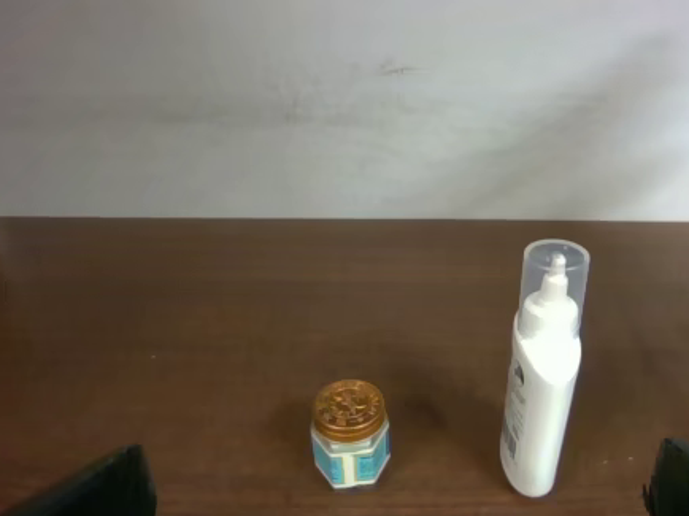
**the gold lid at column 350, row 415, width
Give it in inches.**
1.5 inches

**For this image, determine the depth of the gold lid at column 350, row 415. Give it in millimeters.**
273 millimeters

